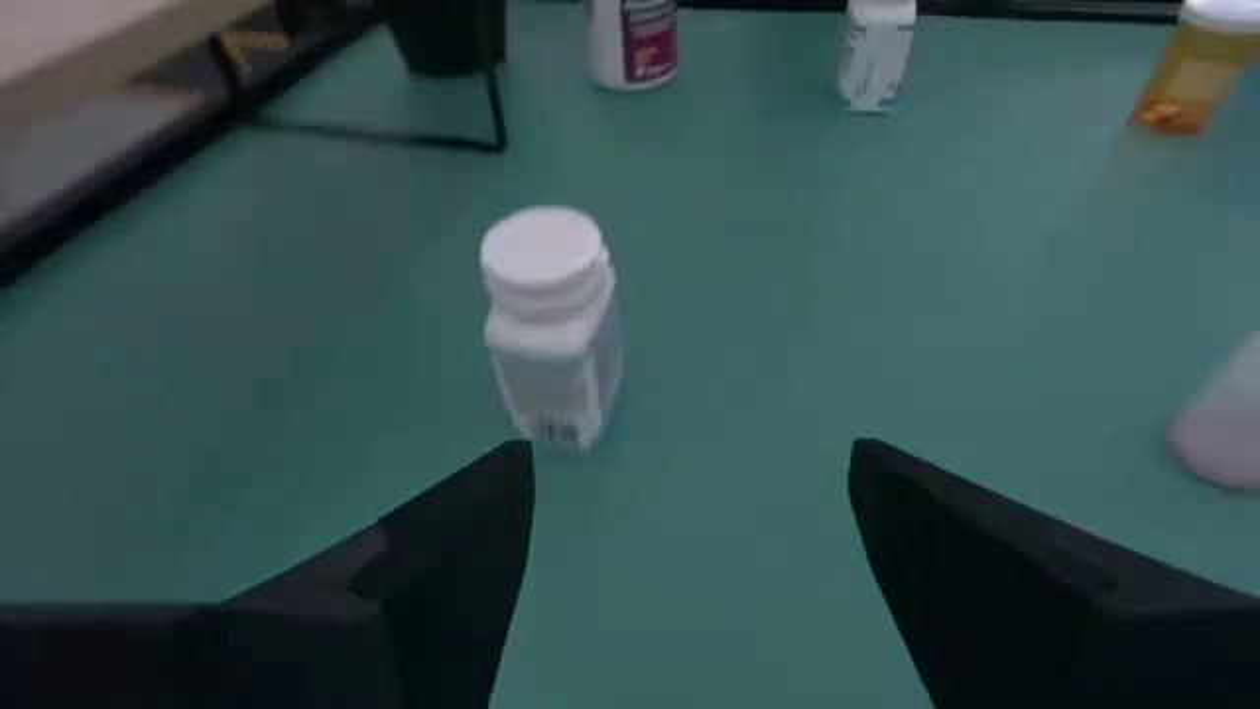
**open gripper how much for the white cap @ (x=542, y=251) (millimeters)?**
Close to 39 mm.

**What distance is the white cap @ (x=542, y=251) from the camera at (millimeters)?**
Somewhere near 201 mm.

